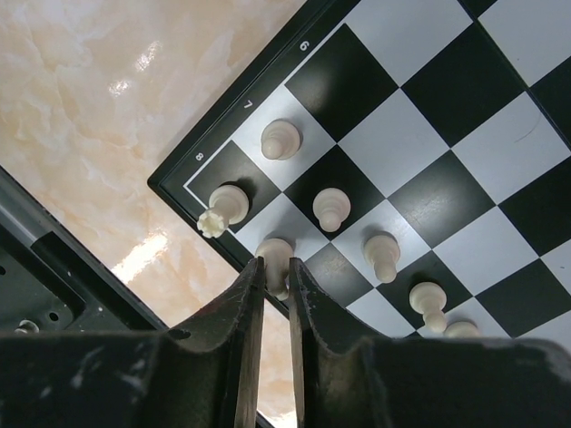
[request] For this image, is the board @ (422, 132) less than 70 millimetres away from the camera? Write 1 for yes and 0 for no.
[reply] 0
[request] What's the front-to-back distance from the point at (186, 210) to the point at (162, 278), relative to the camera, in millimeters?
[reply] 37 millimetres
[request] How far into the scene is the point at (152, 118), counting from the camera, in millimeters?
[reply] 171 millimetres
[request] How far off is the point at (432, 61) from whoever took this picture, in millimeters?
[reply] 130 millimetres
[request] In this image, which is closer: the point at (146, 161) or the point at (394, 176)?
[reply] The point at (394, 176)
